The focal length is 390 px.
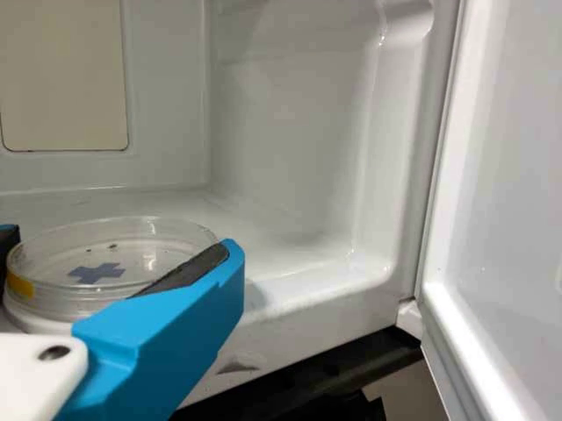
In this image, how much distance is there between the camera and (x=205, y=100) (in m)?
0.366

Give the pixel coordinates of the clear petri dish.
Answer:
(127, 272)
